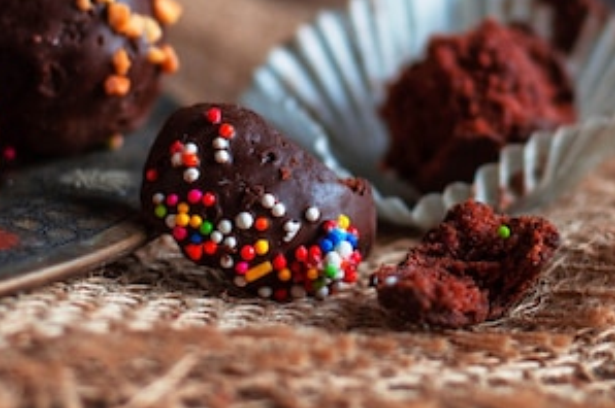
[request] Farther one, the paper cupcake liner or the chocolate truffle with sprinkles near (65, 36)?
[reply] paper cupcake liner
[request] Guess how far the brownie piece near (473, 102) is from the lens. Report lengths in m.
[reply] 0.34
[request] What's the span of the brownie piece near (473, 102) along its longest direction (m)?
[reply] 0.03
